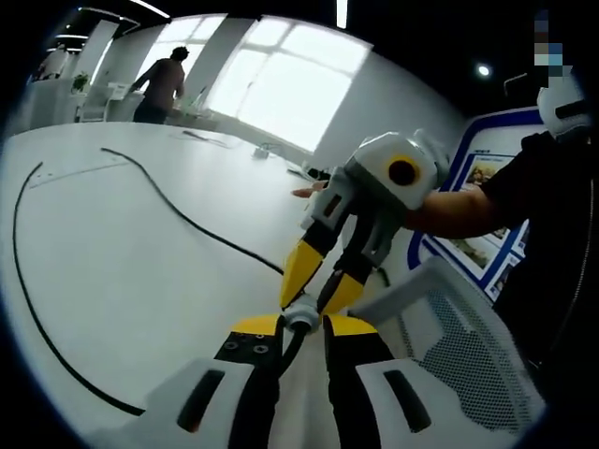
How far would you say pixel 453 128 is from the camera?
1.761 metres

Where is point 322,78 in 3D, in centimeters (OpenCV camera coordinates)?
(23.9, -181.4, 191.7)

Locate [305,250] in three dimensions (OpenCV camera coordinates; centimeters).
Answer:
(0.2, 1.7, 14.4)

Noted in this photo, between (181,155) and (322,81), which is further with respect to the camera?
(322,81)

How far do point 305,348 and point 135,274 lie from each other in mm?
210

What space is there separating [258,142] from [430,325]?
251.8cm

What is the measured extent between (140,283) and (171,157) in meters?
0.514

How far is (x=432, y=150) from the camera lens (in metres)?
0.153

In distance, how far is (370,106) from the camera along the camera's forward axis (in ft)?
6.362

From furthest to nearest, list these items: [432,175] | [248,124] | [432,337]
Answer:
[248,124]
[432,337]
[432,175]

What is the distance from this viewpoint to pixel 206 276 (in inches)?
8.66

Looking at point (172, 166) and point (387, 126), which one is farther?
point (387, 126)

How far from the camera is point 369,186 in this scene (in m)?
0.178

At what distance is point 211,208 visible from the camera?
37.0 centimetres

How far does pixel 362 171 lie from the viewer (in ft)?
0.549

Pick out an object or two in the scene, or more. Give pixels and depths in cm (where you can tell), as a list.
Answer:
- gland [299,314]: 11.7 cm
- person [159,89]

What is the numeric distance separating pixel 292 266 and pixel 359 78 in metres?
2.598

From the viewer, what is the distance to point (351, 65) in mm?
1800
